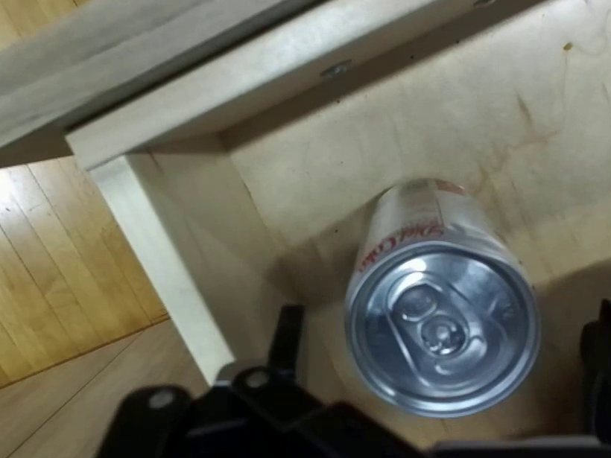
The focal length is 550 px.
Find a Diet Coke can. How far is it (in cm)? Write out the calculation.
Position in the image: (443, 321)
Endpoints: (350, 346), (514, 257)
Apparent span = sqrt((514 - 350)^2 + (346 - 257)^2) = 187 px
Real span ≈ 5.1 cm
Depth = focal length * real span / apparent span = 550 * 5.1 / 187 = 15.0 cm
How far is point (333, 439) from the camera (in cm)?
9.0
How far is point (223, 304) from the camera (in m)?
0.18
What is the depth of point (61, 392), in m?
0.80
